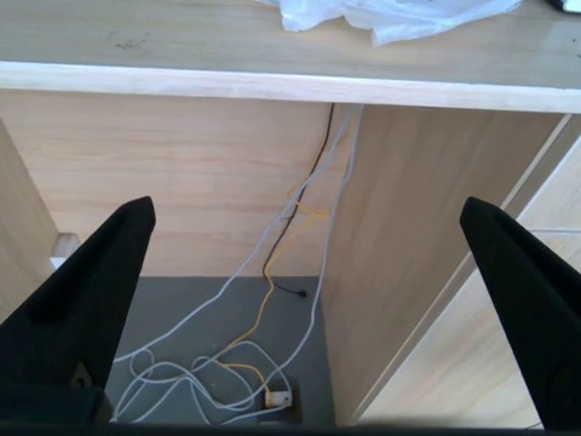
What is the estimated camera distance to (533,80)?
0.775ft

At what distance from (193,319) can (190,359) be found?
0.383 ft

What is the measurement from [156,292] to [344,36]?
3.609ft

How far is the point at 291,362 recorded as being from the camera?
1103 millimetres

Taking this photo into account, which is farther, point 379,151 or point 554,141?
point 379,151

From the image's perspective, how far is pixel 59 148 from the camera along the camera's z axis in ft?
2.908

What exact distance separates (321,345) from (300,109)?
65.7 centimetres

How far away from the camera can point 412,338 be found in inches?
22.88

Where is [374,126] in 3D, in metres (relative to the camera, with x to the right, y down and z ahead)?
(0.158, -0.171, 0.762)

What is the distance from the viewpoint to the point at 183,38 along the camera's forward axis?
0.781 feet

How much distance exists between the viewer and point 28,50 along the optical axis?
0.687ft

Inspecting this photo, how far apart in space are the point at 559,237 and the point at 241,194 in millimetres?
744

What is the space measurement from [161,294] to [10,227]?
469mm

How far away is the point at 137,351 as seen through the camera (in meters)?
1.101

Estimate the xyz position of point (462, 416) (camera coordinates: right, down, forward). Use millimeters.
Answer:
(363, 417, 844)

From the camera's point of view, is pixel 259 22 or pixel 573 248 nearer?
pixel 259 22

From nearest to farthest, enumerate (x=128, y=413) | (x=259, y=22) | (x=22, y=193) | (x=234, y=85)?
(x=234, y=85) < (x=259, y=22) < (x=22, y=193) < (x=128, y=413)

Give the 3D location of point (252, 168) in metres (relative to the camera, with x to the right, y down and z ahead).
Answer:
(-0.091, -0.115, 0.961)

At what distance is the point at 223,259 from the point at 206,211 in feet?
0.702

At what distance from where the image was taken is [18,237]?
88.4 cm

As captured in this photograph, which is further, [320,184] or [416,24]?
[320,184]

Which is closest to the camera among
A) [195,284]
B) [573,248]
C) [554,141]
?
[554,141]

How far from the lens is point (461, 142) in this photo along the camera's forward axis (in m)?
0.471
